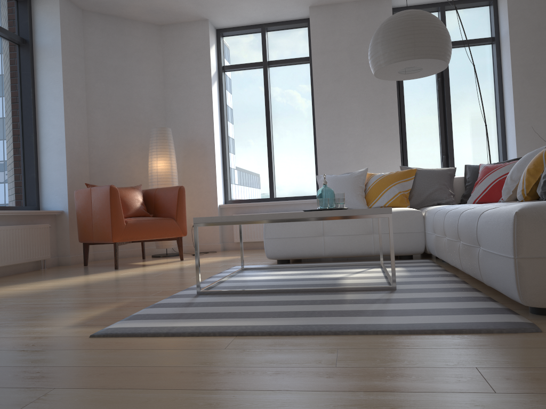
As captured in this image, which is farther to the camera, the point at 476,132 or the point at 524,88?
the point at 476,132

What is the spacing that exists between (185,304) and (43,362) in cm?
89

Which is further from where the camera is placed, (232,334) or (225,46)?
(225,46)

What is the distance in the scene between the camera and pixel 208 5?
571 cm

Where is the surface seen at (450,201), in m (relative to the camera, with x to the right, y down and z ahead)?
(1.66, -0.03, 4.41)

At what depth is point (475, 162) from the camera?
5980mm

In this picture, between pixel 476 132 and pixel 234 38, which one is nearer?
pixel 476 132

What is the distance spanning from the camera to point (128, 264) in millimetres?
4890

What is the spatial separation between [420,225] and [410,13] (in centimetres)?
163

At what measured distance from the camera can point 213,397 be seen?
116cm

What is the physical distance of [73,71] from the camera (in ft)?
17.7

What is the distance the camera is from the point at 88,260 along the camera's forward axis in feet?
17.9

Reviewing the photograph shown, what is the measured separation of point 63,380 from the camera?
1344 millimetres

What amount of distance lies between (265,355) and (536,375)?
29.4 inches

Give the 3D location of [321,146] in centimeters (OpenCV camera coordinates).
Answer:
(60, -72, 584)

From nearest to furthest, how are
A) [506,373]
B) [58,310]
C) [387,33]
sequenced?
1. [506,373]
2. [58,310]
3. [387,33]

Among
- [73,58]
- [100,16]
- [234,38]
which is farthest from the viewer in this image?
[234,38]

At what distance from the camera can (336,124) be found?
581 cm

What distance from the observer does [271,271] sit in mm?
3551

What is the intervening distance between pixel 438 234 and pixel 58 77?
4.30m

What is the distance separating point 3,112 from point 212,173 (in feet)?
7.87

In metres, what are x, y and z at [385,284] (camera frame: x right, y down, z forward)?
(0.63, 0.45, 2.65)

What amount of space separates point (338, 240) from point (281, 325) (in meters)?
2.23
